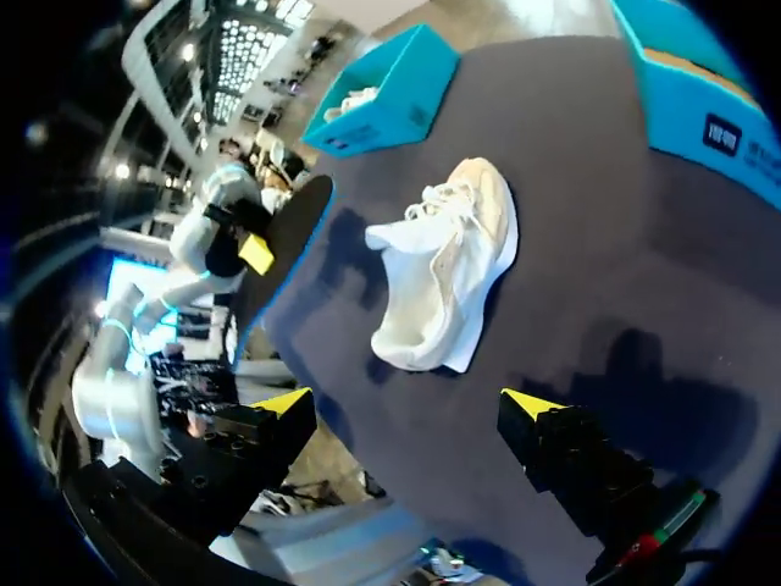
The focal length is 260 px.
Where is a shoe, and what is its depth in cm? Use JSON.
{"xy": [444, 275], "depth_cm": 24.3}
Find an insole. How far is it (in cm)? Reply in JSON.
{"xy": [287, 239], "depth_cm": 21.7}
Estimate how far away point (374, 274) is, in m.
0.478
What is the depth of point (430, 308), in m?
0.281
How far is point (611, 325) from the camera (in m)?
0.210
